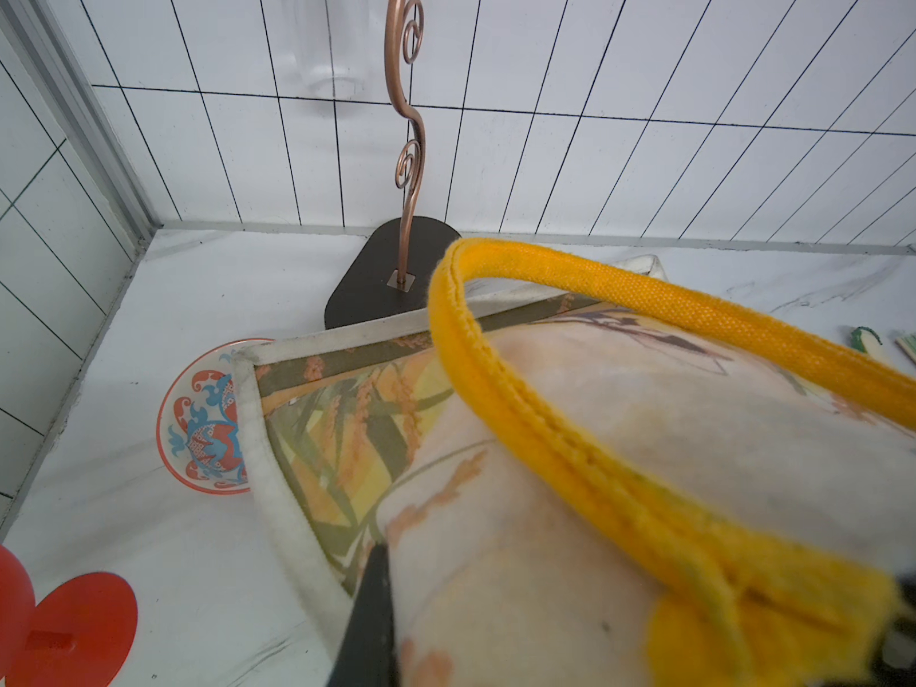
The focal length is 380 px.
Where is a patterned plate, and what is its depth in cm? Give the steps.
Pixel: (197, 416)
Edge pixels: (197, 490), (218, 346)
Size in pixels = √((218 − 197)² + (490 − 346)²) = 146 px
Physical size ≈ 10.6 cm
Depth = focal length × physical size / size in pixels = 380 × 10.6 / 146 = 27.6 cm
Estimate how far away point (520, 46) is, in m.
0.359
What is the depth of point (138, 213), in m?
0.456
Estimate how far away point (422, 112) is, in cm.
40.1
